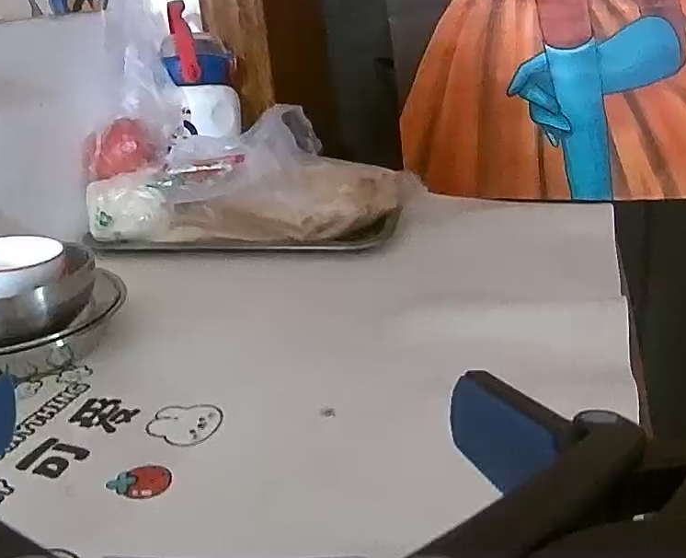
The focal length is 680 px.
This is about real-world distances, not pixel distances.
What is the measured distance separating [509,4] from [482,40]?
66 mm

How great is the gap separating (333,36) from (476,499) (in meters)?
0.80

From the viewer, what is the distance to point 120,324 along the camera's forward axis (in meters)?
0.49

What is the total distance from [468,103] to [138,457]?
29.42 inches

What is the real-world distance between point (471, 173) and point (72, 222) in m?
0.57

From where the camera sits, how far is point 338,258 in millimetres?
579

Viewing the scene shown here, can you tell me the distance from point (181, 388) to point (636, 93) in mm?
762

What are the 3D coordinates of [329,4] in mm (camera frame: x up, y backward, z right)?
(393, -929, -11)

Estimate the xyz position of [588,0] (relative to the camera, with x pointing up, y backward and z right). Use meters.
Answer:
(0.365, -0.835, 0.348)

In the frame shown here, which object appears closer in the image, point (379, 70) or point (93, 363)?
point (93, 363)

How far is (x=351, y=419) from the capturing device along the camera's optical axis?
36.4cm

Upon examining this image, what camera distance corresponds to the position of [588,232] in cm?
58.5

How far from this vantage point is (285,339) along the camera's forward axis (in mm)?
455

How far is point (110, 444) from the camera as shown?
347 millimetres

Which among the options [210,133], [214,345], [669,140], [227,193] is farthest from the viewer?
[669,140]

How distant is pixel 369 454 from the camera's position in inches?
13.16

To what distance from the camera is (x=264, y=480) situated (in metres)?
0.32

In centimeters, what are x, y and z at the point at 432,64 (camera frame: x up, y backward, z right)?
(29.7, -92.7, 13.2)

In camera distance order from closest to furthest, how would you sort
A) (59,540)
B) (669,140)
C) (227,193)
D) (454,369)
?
1. (59,540)
2. (454,369)
3. (227,193)
4. (669,140)

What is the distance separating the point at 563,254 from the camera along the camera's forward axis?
546 millimetres

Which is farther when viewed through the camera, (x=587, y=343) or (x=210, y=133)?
(x=210, y=133)

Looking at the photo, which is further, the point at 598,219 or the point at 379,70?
the point at 379,70

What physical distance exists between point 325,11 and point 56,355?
0.70 m
